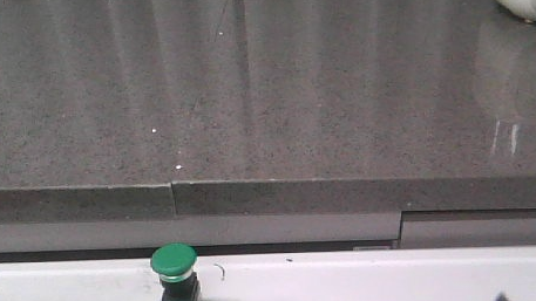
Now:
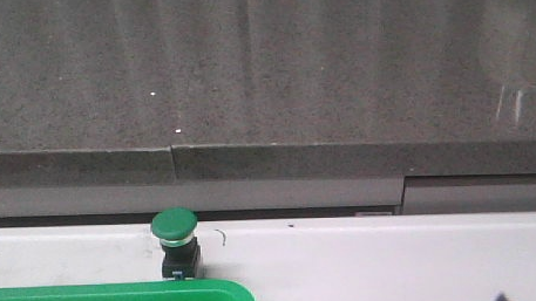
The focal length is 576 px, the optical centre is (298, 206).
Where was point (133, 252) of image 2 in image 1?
[132, 287]
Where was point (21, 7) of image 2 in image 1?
[26, 46]
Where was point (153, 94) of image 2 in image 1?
[154, 131]
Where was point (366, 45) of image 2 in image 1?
[363, 82]
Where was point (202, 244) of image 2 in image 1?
[201, 279]
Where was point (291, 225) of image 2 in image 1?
[289, 259]
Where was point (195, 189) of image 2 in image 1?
[194, 224]
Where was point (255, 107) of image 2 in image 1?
[254, 143]
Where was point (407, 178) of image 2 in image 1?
[404, 213]
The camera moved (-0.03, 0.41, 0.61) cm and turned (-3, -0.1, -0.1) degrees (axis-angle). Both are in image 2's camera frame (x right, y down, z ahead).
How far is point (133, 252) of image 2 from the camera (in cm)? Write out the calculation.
Same point in image 1: (132, 287)
Lens distortion: small
With the camera's turn undone = (132, 287) rotated by (3, 0.1, 0.1) degrees = (134, 256)
Parallax in y = 256 − 252 = 4 px, too small to triangulate
Depth ≈ 57.0 cm
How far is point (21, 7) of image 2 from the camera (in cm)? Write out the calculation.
Same point in image 1: (26, 46)
Lens distortion: small
With the camera's turn undone = (26, 46) rotated by (3, 0.1, 0.1) degrees = (23, 13)
Parallax in y = 13 − 7 = 6 px, too small to triangulate
Depth ≈ 84.5 cm
